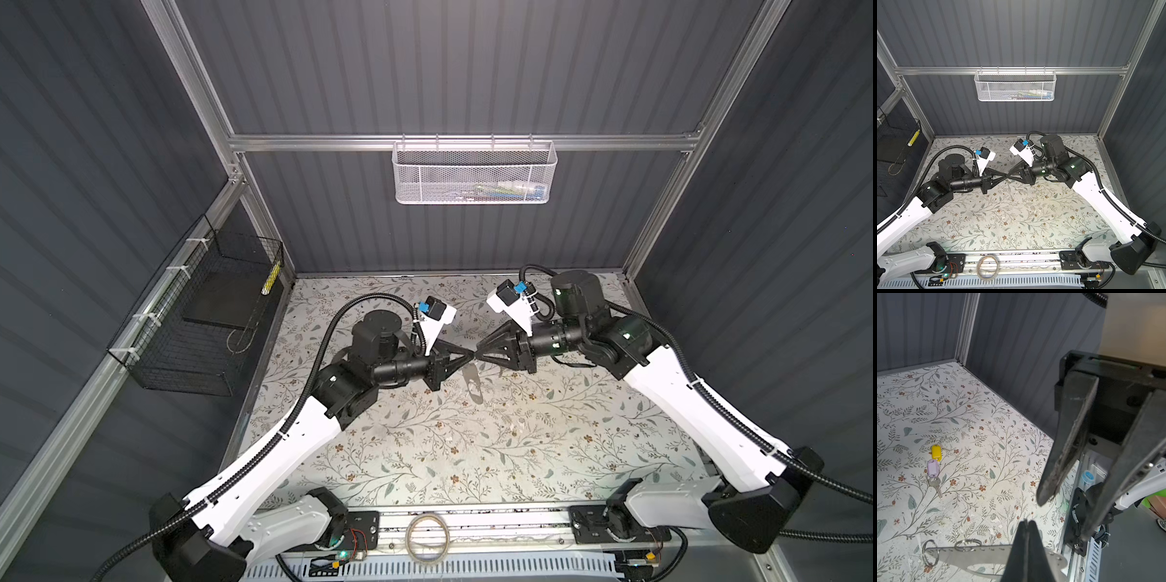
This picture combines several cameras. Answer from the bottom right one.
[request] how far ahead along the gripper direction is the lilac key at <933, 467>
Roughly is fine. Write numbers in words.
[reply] twenty-seven centimetres
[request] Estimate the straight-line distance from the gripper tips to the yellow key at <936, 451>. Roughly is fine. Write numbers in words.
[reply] forty-one centimetres
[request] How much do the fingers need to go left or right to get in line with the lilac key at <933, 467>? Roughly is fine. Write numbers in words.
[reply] twenty-three centimetres to the left
